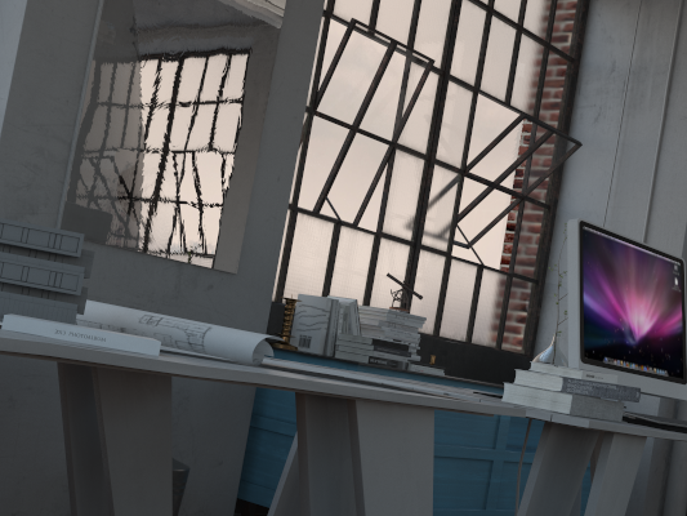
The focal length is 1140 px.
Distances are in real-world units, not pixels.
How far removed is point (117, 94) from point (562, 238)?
3.50 metres

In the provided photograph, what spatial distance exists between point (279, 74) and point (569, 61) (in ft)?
9.24

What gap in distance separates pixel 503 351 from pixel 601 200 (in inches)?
43.6

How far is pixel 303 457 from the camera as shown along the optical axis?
2132mm

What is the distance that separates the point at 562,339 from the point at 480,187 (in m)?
1.06

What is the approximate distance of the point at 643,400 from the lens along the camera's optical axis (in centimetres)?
625

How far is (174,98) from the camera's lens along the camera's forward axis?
4165 millimetres

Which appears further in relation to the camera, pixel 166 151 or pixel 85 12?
pixel 166 151

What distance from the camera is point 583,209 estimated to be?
6.70 metres

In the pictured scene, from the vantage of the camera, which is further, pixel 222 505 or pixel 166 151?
pixel 222 505

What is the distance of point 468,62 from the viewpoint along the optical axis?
20.0ft

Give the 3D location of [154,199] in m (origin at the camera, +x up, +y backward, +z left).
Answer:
(0.21, -4.13, 0.69)

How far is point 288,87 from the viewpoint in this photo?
463 cm

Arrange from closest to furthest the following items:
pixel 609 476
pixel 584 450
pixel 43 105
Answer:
pixel 609 476 → pixel 584 450 → pixel 43 105

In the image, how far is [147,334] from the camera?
2.32 meters

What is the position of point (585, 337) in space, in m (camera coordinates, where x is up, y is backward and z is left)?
(-0.23, -3.31, -0.70)

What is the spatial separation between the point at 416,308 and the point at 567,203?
1.41 m

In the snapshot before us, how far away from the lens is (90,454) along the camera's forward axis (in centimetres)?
271

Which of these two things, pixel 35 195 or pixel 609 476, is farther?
pixel 35 195

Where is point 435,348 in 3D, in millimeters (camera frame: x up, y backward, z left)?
(-461, -5795, -464)

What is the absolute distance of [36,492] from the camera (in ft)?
12.7

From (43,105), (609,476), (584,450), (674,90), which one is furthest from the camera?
(674,90)

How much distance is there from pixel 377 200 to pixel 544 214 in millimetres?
30362
